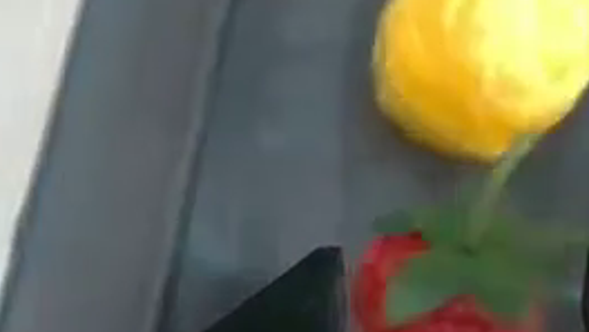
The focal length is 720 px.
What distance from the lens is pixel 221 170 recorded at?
17.3 centimetres

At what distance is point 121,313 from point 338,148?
61 millimetres

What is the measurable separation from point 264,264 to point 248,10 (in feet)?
0.207

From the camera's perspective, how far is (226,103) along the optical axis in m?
0.177

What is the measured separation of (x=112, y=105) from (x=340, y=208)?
5.9cm

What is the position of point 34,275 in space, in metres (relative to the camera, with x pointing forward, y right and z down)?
(0.167, -0.056, 0.024)

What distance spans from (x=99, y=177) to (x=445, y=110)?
0.081 metres

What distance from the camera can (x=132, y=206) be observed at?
172 millimetres

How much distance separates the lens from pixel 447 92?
140 millimetres

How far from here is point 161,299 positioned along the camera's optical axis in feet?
0.548

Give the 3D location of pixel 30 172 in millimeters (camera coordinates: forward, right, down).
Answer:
(172, -59, 1)

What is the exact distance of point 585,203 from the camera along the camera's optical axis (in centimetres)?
17.8

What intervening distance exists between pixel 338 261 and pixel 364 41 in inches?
3.67

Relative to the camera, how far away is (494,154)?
150 mm

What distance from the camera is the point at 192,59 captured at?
181 mm

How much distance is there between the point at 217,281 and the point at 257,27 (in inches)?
2.47

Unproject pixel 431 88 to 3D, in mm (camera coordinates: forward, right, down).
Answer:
(141, 28, -16)

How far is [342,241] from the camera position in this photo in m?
0.172
